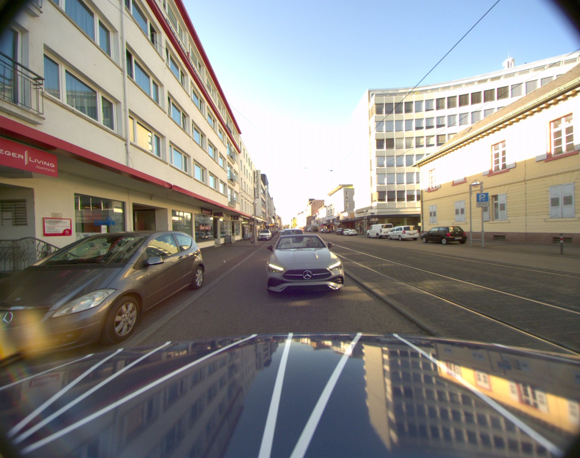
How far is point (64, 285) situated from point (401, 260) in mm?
10474

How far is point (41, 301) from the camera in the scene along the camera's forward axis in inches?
98.9

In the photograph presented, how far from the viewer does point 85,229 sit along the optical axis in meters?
8.38

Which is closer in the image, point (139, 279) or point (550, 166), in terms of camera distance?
point (139, 279)

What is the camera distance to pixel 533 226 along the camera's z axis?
13.7m

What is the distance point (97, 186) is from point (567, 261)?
18566 mm

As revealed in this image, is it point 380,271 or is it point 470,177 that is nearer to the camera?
point 380,271

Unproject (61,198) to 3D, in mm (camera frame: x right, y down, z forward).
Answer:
(-6662, -940, 5917)

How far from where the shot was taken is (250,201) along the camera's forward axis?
37.7 metres

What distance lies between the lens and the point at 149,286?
11.4ft

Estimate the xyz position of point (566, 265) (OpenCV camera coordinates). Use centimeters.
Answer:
(1078, 132, 798)

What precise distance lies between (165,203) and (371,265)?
10.8 m

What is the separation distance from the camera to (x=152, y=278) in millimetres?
3615

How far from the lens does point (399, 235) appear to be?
22.4 metres

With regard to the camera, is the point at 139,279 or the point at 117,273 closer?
the point at 117,273

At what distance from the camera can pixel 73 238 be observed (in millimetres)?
6238

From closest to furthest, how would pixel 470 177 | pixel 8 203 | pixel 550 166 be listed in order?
1. pixel 8 203
2. pixel 550 166
3. pixel 470 177

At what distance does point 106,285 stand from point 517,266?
12.4m

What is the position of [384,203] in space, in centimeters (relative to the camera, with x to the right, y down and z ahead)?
(1716, -506, 3722)

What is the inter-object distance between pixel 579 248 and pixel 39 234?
23.4 metres

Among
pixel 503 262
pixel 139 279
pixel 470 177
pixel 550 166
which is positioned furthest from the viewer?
pixel 470 177

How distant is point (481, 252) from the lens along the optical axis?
12090 millimetres

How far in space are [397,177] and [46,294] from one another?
4250 cm
